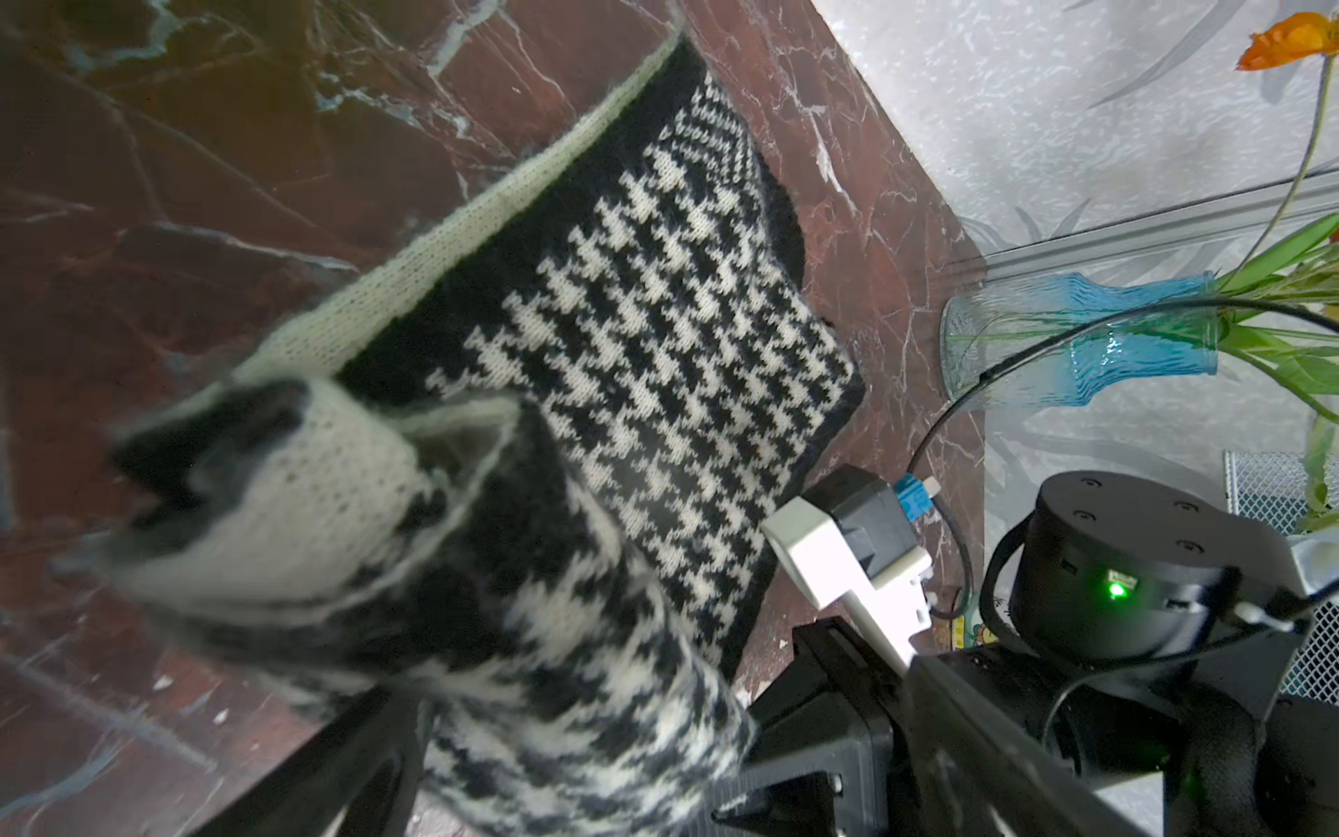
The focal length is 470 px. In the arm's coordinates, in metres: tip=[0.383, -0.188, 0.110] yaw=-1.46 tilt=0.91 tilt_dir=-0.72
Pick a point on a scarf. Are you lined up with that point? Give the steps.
Scarf: at (653, 326)
Where the gripper would land if it went straight down: (476, 590)
Offset right in the picture ≈ 0.065 m
Offset up in the picture ≈ 0.096 m
Picture right, in the arm's axes = (cos(yaw), sin(yaw)) = (cos(-1.46), sin(-1.46)) = (0.111, -0.994)
Picture up, in the arm's axes = (-sin(yaw), cos(yaw)) = (0.994, 0.111)
Move = offset right × picture right + offset up × picture up = 0.065 × (0.111, -0.994) + 0.096 × (0.994, 0.111) = (0.103, -0.054) m
New position = tip + move = (0.383, -0.188) + (0.103, -0.054) = (0.486, -0.242) m
Length of the move = √(0.103² + (-0.054)²) = 0.116 m
Lined up (within 0.02 m)? 0.116 ≥ 0.02, so no
